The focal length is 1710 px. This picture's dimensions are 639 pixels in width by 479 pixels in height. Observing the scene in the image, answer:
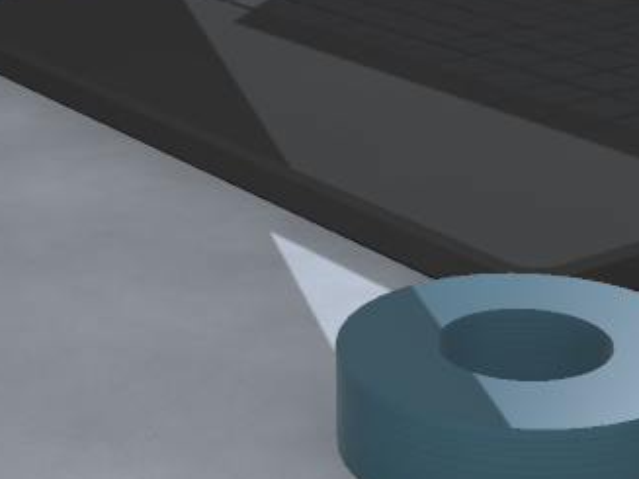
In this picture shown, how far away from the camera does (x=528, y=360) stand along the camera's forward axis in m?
0.327

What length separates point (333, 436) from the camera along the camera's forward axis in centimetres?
31.7

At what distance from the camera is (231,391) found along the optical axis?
335 millimetres

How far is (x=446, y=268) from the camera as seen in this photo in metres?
0.381

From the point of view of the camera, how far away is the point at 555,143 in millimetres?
445

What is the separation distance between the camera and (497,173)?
42.2 cm

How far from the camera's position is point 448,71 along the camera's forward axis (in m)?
0.513
